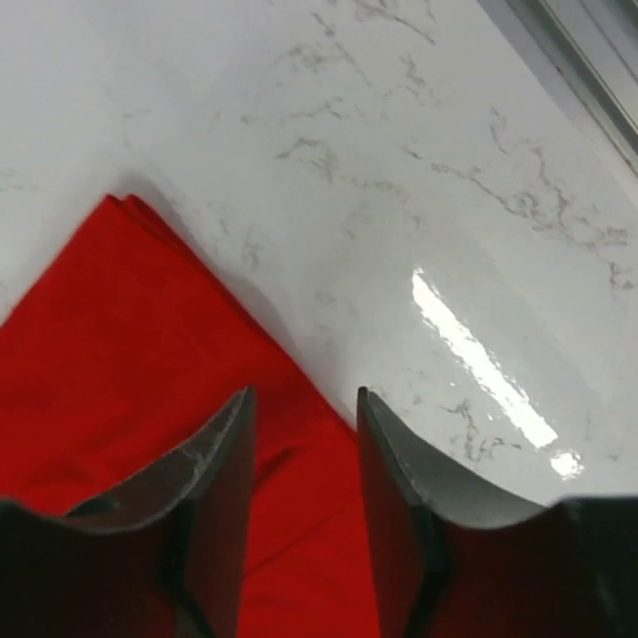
The gap from the gripper tips to the red cloth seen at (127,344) is around 8.3 centimeters.
